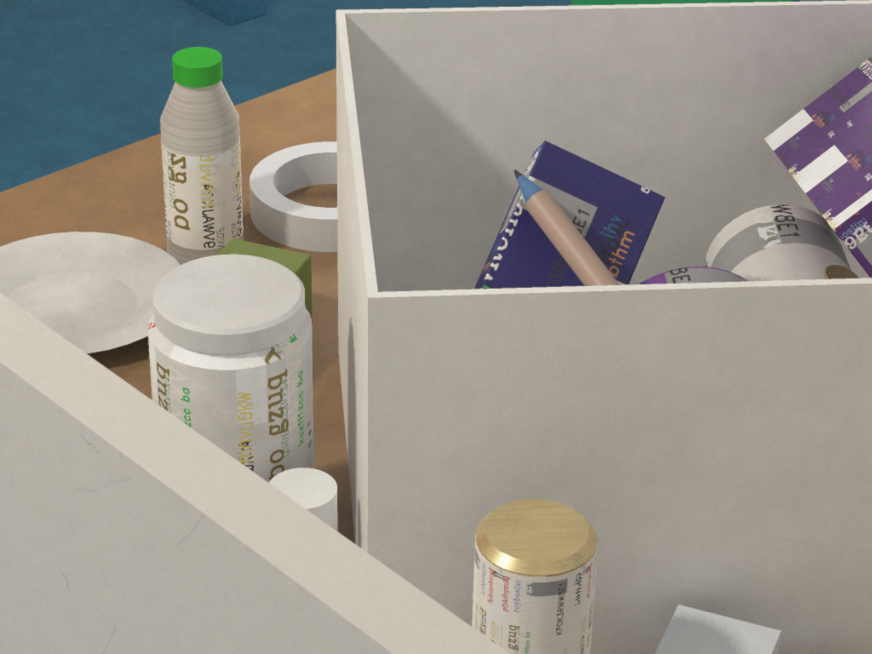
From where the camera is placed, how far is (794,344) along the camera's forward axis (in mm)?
996

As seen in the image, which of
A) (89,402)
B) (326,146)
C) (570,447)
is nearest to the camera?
(89,402)

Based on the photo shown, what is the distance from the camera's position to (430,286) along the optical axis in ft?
4.299

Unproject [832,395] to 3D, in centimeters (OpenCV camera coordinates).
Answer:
(17.9, 3.1, 101.2)

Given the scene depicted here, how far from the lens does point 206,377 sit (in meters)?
1.077

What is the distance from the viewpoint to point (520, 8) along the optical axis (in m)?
1.224

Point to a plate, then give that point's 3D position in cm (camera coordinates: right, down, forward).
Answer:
(86, 284), at (-21.6, -2.6, 138.5)

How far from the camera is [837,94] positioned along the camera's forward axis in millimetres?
1222

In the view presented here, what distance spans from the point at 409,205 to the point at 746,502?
0.325 meters

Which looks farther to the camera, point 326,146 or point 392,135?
point 326,146

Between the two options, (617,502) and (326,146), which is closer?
(617,502)

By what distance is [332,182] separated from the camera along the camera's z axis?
1509mm

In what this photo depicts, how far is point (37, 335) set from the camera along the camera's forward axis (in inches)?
24.39

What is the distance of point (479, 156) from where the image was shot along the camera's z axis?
4.158 feet

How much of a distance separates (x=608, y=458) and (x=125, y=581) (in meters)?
0.452

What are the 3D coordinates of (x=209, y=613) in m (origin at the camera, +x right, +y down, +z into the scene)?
(-0.058, 0.073, 0.569)

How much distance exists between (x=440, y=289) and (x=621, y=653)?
0.303 meters

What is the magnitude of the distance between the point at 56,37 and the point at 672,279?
261.1cm
